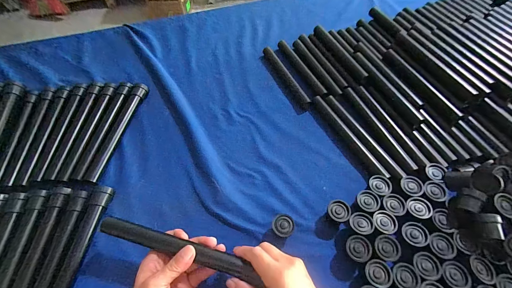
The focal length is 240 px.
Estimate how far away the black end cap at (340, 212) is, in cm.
39.6
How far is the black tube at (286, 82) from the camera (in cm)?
58.6
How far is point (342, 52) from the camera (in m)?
0.574
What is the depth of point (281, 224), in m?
0.370
